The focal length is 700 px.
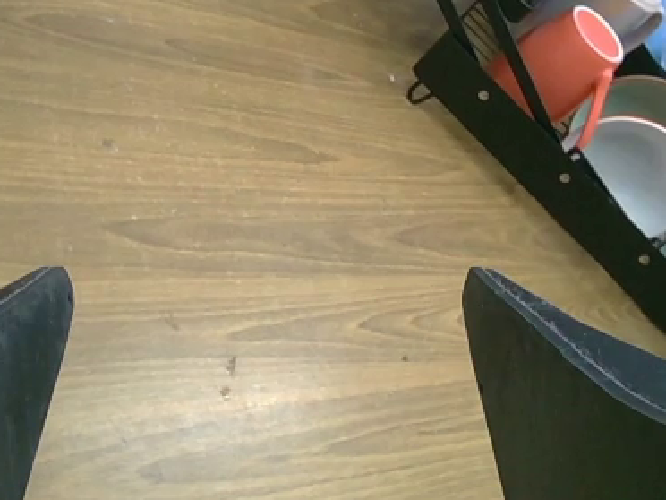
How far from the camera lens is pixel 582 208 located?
1.930ft

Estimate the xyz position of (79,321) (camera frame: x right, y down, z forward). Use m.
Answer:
(-0.134, 0.038, 0.368)

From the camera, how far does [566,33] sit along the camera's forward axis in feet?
1.820

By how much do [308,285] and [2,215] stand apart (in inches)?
7.57

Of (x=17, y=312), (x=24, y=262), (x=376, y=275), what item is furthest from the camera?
(x=376, y=275)

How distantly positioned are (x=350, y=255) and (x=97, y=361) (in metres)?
0.194

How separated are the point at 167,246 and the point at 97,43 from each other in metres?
0.148

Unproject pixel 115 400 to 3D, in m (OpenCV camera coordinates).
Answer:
(-0.112, 0.077, 0.362)

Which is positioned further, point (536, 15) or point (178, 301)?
point (536, 15)

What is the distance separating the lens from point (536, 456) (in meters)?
0.111

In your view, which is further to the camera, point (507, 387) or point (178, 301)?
point (178, 301)

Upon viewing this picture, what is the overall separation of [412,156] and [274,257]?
0.178m

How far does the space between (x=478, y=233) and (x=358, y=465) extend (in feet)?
0.765

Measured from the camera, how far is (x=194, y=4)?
1.675 ft

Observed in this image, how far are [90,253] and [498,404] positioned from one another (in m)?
0.306

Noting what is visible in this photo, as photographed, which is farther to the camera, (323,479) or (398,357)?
(398,357)

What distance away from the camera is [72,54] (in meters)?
0.432

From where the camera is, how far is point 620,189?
0.614 m

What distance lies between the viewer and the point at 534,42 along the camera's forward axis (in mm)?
575

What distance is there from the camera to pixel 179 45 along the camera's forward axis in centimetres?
48.5

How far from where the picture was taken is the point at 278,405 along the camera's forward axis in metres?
0.415

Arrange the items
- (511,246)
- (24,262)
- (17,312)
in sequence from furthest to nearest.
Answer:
1. (511,246)
2. (24,262)
3. (17,312)

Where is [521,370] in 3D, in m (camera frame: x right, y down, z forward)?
(0.030, 0.019, 0.116)
